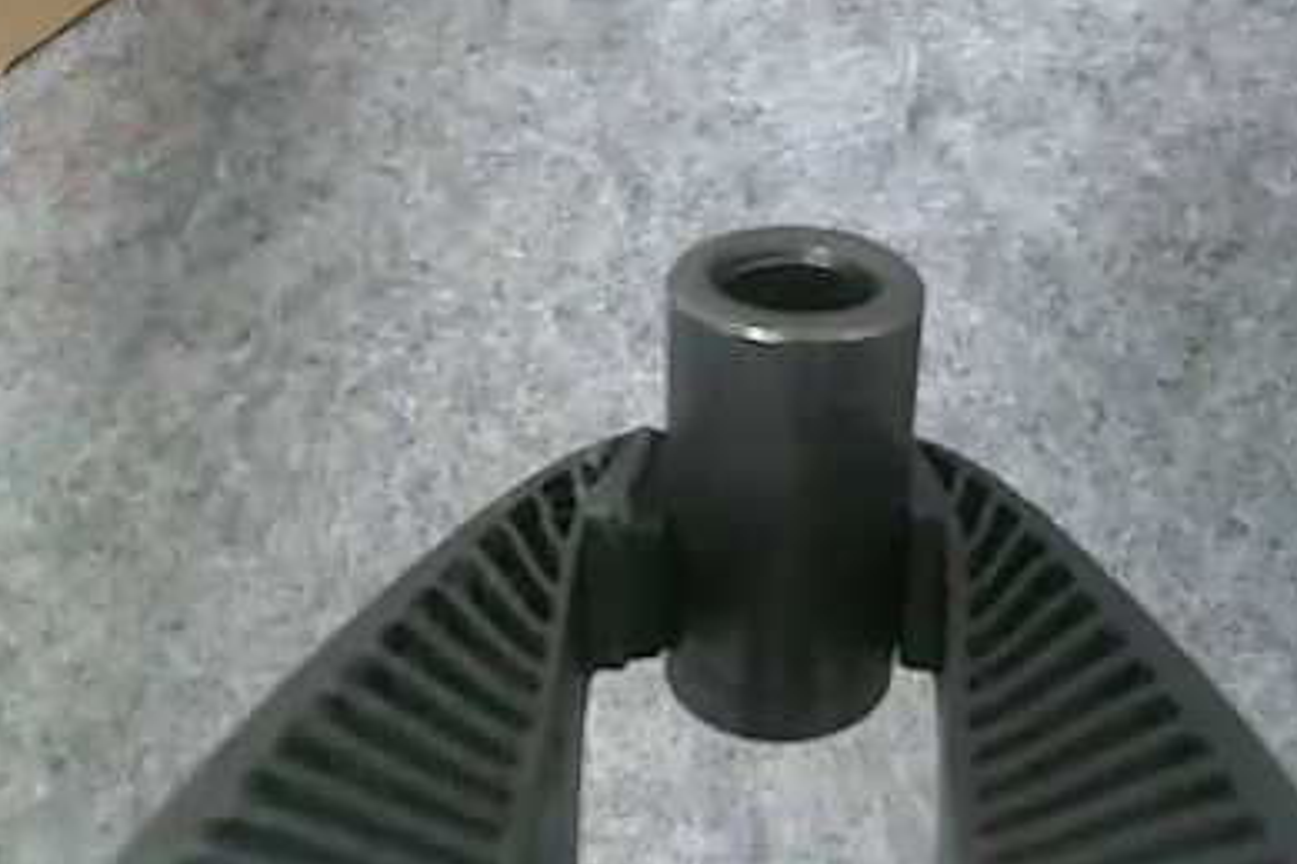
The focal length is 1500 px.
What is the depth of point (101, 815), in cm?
24.4
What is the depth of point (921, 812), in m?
0.21
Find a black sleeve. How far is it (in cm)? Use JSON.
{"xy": [791, 468], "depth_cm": 11.8}
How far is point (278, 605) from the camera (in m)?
0.25
